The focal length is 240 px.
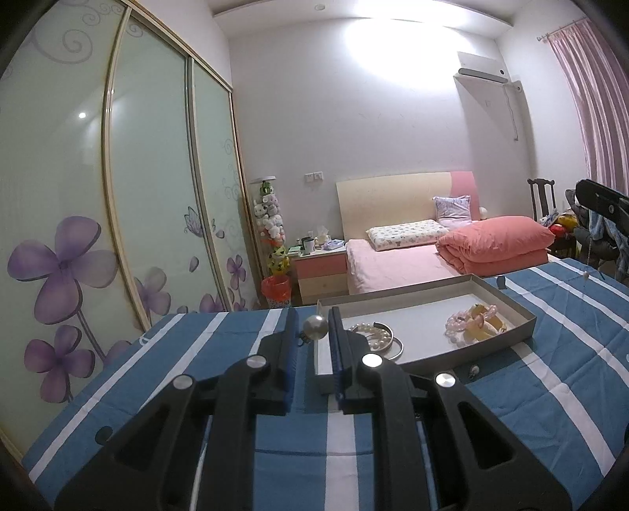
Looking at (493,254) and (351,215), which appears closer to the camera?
(493,254)

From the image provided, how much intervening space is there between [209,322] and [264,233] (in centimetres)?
172.5

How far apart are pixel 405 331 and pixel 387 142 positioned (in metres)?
2.176

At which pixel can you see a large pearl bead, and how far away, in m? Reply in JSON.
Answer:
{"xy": [316, 327], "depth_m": 0.115}

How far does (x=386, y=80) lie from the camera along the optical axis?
1.897 m

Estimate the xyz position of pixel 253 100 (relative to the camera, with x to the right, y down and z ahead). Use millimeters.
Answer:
(-614, -1577, 2029)

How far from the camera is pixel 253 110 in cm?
205.5

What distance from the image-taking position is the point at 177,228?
1.173 metres

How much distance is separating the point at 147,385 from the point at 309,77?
2.613 m

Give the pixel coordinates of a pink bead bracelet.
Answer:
(460, 320)

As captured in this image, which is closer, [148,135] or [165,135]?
[148,135]

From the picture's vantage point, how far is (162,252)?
102.6cm

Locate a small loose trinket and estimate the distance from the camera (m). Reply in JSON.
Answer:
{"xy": [474, 369], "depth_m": 0.219}

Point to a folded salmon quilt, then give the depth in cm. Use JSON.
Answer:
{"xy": [495, 243], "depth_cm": 101.0}

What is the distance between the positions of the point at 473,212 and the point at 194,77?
2.742 meters

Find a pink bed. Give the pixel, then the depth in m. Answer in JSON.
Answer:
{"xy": [393, 267], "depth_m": 1.447}

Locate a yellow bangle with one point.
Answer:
(492, 321)

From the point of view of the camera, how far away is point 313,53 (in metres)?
1.860

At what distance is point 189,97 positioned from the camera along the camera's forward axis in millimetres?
1233

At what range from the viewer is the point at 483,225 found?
1.173 m

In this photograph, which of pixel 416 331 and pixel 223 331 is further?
pixel 223 331

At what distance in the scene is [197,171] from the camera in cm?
137.5

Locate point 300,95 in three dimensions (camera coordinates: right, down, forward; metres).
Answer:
(-0.135, -1.586, 1.998)
